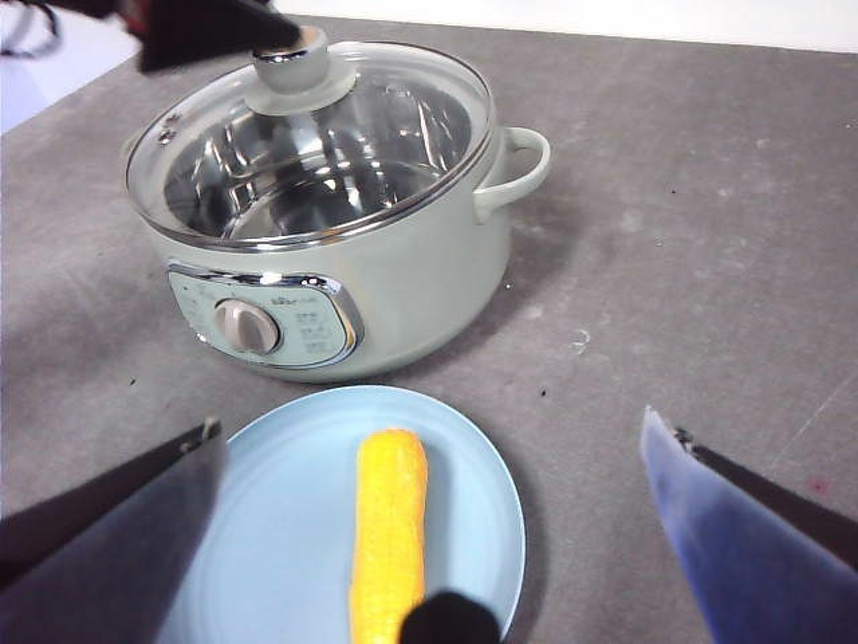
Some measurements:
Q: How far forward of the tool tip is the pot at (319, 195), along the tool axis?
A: about 39.4 centimetres
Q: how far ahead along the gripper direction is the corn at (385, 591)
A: about 11.2 centimetres
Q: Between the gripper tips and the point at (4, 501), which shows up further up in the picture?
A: the gripper tips
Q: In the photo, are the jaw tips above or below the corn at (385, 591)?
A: above
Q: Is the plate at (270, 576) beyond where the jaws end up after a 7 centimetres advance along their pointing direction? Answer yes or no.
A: yes
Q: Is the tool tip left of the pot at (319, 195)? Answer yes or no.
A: no
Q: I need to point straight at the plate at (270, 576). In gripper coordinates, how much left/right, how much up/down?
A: 9.2 centimetres left, then 17.9 centimetres down
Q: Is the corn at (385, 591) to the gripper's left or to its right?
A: left
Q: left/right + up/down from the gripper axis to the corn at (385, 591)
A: 2.6 centimetres left, then 15.7 centimetres down
